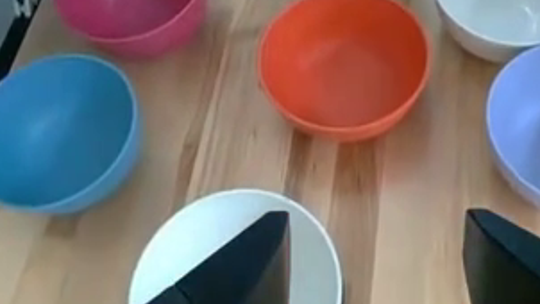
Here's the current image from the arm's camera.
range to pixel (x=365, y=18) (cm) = 54.6
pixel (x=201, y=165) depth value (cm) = 56.1
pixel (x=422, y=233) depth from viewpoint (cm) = 49.5
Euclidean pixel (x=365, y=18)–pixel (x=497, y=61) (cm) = 13.2
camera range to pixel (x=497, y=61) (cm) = 53.1
